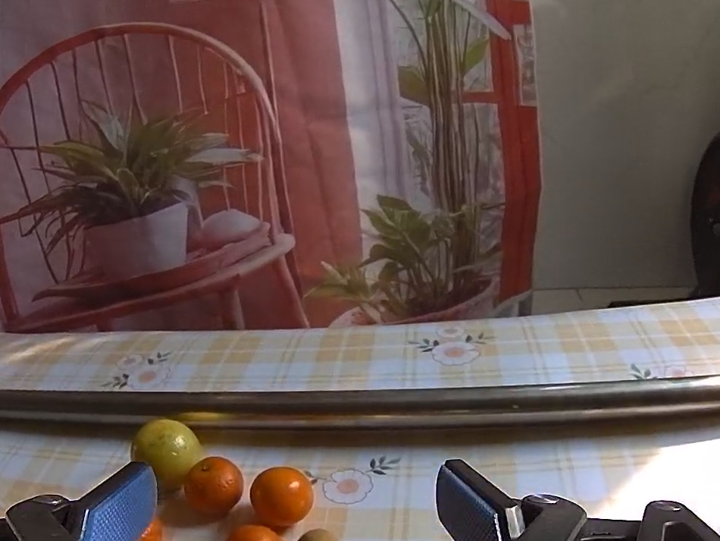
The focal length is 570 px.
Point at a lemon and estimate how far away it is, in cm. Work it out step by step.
Position in the image: (164, 444)
Edge pixels: (142, 426), (188, 471)
Apparent size = √((188 − 142)² + (471 − 426)²) = 64 px
Actual size ≈ 4.3 cm
Depth = focal length × actual size / apparent size = 570 × 4.3 / 64 = 38.3 cm
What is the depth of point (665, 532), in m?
0.074
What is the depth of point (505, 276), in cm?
102.2
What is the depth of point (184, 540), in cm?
33.1
